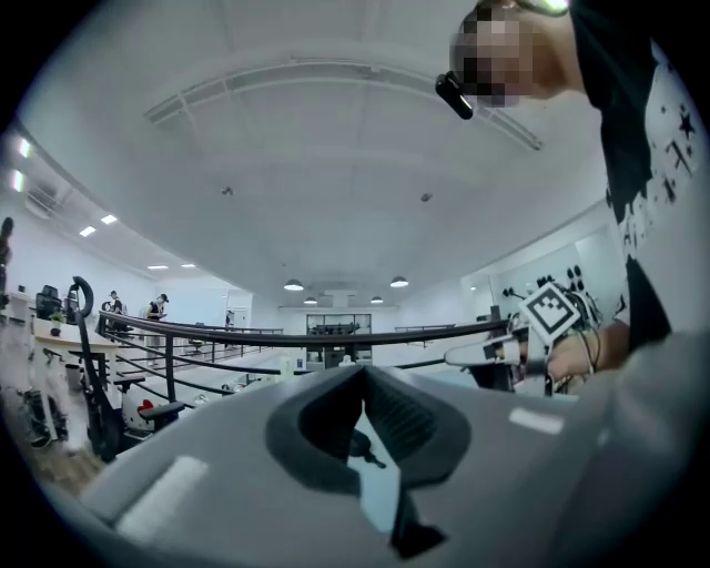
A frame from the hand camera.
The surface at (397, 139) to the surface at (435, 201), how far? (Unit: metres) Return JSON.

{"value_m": 1.66}

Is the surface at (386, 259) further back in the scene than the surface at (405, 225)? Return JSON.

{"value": true}

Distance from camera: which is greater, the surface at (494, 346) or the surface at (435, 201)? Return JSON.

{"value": "surface at (435, 201)"}

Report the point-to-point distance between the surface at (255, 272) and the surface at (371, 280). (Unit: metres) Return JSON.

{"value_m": 4.61}

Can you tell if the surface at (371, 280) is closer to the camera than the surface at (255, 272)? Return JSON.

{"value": false}

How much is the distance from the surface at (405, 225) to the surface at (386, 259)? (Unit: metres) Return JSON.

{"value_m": 1.83}

